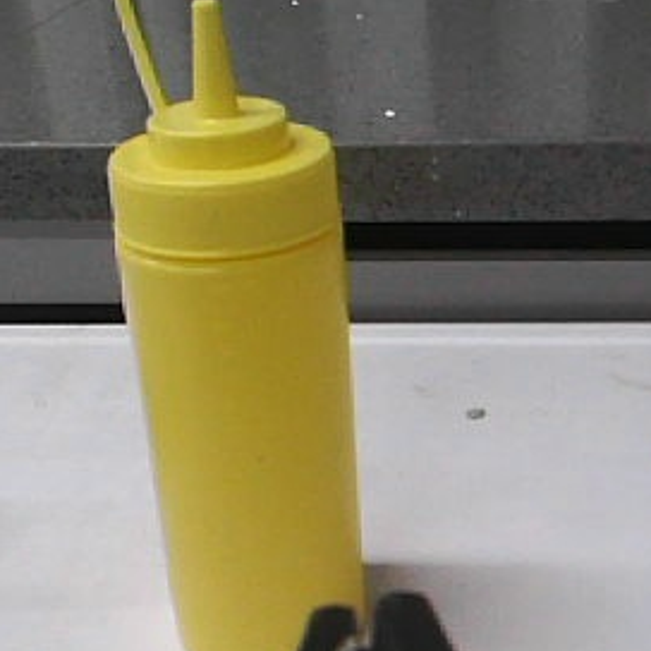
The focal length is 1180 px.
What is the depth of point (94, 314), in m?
0.61
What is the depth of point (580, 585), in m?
0.41
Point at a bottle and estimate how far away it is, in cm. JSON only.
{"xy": [223, 192], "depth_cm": 29.9}
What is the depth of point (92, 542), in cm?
44.3
